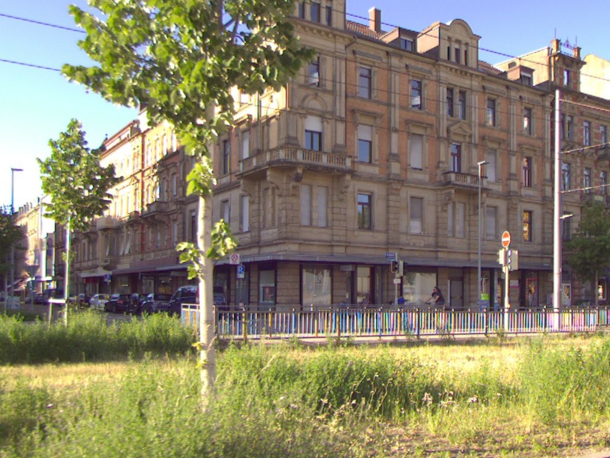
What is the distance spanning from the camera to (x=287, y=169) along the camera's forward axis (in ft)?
109

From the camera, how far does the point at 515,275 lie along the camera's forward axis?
42.2 meters

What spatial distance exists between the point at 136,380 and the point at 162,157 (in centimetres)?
4507

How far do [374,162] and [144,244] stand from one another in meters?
25.8

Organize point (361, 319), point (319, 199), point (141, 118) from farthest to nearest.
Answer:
1. point (319, 199)
2. point (361, 319)
3. point (141, 118)

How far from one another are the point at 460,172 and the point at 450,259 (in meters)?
6.01

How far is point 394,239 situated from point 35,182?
83.0 ft

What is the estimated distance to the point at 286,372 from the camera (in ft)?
22.3

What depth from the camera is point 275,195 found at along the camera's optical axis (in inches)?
1325

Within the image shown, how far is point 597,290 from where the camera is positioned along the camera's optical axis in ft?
159

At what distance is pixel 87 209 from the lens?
1502 centimetres

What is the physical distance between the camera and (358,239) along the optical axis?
3548 centimetres

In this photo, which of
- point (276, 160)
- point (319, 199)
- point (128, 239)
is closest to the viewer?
point (276, 160)

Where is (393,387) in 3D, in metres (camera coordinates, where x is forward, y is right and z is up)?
(7.14, 1.11, -1.90)

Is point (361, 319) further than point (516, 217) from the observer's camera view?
No

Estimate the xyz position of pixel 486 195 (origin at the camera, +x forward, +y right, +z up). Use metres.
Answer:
(41.66, 12.99, 2.28)

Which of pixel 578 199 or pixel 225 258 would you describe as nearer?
pixel 225 258

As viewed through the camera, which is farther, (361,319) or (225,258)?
(361,319)

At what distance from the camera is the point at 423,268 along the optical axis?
3910 cm

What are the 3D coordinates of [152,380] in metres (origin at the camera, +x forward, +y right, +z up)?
(6.44, -1.69, -1.62)

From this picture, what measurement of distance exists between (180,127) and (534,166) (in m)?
44.2

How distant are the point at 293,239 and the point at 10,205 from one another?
15263mm

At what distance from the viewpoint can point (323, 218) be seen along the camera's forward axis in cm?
3467
